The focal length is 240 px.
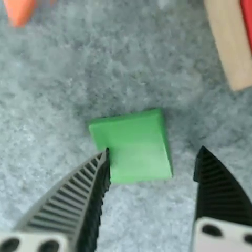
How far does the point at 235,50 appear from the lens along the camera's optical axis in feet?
0.324

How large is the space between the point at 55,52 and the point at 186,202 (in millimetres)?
108

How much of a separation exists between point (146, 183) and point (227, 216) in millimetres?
59

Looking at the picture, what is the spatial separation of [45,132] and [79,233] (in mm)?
63

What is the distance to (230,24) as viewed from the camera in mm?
95

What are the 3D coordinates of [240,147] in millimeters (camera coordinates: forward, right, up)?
(123, 60, -11)

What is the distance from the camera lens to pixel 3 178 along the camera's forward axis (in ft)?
0.451

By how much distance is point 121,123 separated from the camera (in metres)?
0.115

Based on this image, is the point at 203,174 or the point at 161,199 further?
the point at 161,199

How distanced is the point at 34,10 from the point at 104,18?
3.0cm

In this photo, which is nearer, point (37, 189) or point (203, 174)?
point (203, 174)

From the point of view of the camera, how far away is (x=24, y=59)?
11.1 centimetres

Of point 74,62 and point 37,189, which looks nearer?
point 74,62

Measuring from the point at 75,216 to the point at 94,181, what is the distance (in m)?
0.019

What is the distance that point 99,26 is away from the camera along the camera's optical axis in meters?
0.104

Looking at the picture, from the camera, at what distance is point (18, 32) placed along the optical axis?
0.351 ft

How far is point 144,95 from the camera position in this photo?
11.5 cm

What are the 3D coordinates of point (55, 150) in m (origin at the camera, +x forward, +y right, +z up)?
(0.129, -0.038, -0.013)

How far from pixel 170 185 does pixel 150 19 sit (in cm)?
8.8

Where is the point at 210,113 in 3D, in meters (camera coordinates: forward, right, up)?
(0.117, 0.042, 0.006)

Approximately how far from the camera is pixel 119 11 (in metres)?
0.101

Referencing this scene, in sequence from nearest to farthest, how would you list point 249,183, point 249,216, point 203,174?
point 249,216 → point 203,174 → point 249,183

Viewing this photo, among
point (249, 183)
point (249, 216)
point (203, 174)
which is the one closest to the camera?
point (249, 216)
